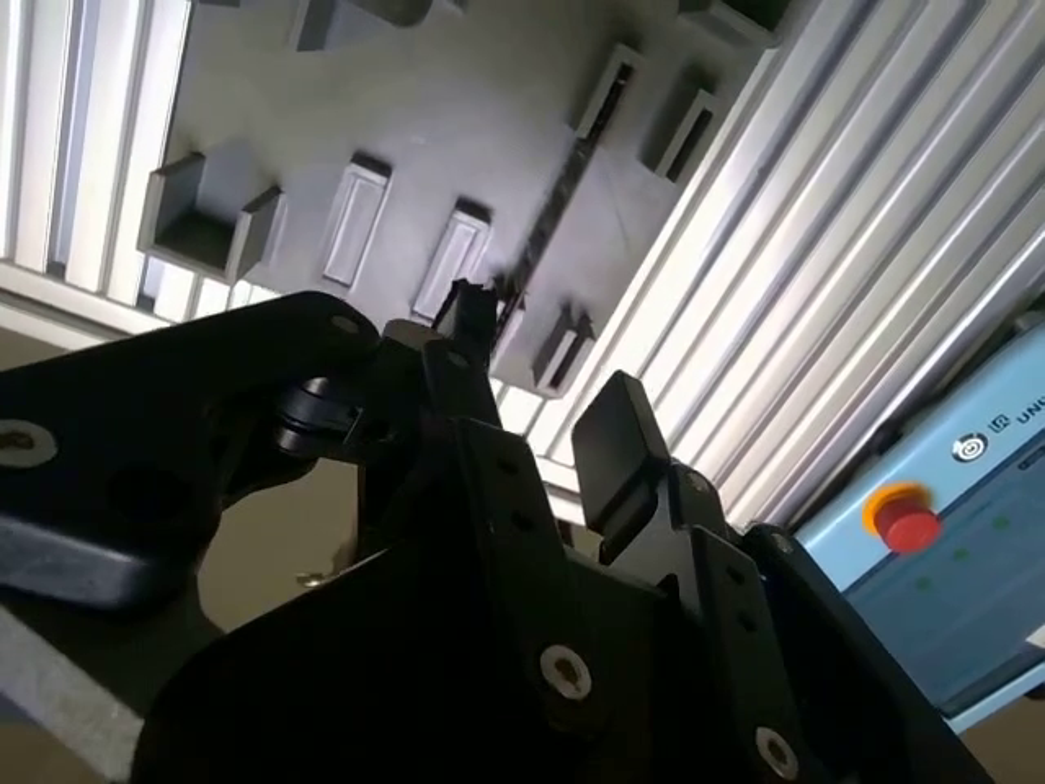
(1) Planning a pinch grasp: is the red button at column 908, row 526 narrower than the 1.9 centimeters finger gap?
Solution: no
(2) For this image, determine the depth of the red button at column 908, row 526. Reply in plain English.
Solution: Around 32.8 centimeters.
